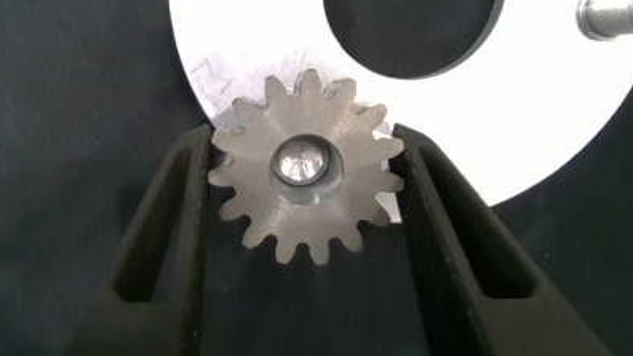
Checking the surface at (346,82) against the surface at (349,345), the one with less depth is the surface at (346,82).
Relative to the camera, the surface at (111,221) sits at a depth of 16.5 centimetres.
Relative to the camera, the surface at (88,273) sits at a depth of 16.9 centimetres.
Relative to the camera, the surface at (334,37) sits at a depth of 14.8 centimetres.
Measured from the camera, the surface at (237,19) is 14.4 centimetres away.
Looking through the camera, the surface at (245,221) is about 16.7 centimetres away.
